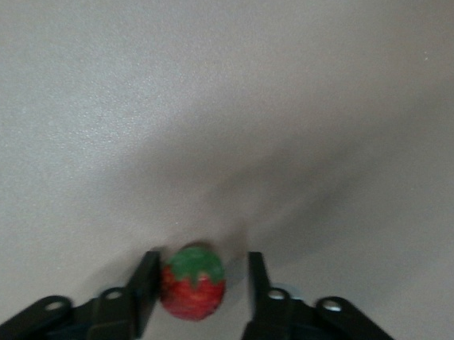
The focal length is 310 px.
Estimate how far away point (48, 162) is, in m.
0.150
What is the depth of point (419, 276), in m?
0.174
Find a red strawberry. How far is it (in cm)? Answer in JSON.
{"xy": [192, 287], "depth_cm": 13.9}
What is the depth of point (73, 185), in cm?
15.2
